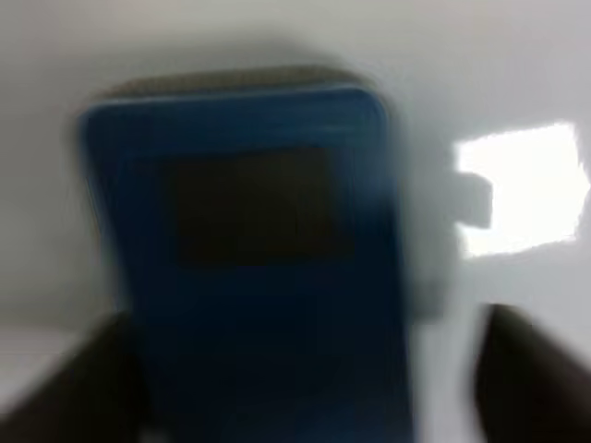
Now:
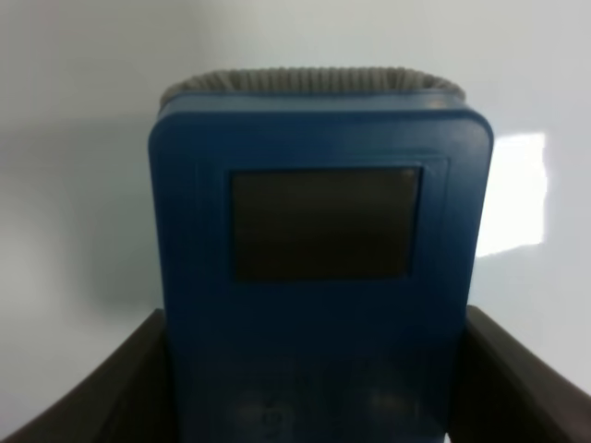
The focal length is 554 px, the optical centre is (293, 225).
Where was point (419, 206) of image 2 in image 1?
moved
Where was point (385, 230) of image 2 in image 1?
moved
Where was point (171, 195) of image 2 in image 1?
moved
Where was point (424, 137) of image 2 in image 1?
moved
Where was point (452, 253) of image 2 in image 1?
moved
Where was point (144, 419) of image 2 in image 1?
on the gripper
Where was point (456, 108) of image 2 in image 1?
moved
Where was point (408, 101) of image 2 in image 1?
moved
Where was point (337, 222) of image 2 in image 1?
moved
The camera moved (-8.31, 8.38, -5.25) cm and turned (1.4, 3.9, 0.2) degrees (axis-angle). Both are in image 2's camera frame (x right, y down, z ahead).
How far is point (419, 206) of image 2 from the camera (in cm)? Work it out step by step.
Match in image 1: it moved, so can't triangulate
Estimated depth ≈ 9.4 cm
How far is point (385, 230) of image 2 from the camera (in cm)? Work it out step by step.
Match in image 1: it moved, so can't triangulate
Estimated depth ≈ 9.5 cm
